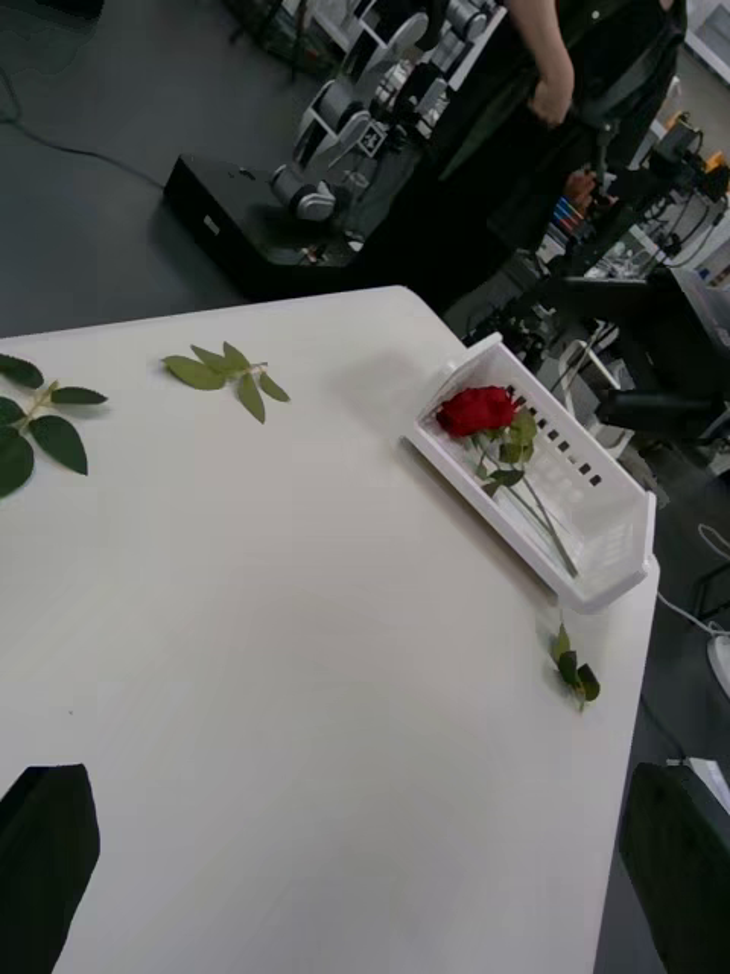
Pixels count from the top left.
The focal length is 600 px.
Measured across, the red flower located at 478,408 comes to 7 cm.
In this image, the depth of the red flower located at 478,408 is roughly 86 cm.
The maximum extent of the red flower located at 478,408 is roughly 12 cm.
